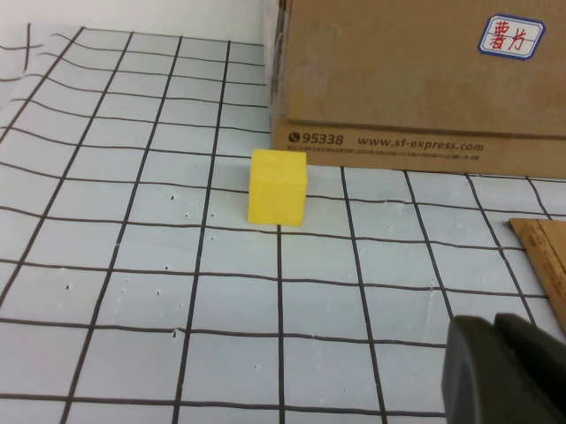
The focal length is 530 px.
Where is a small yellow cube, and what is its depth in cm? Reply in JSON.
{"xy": [278, 185], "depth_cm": 32.8}
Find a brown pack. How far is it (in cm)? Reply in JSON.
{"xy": [545, 253], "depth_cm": 33.5}
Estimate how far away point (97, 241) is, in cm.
32.2
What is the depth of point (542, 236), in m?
0.346
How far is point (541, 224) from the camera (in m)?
0.355
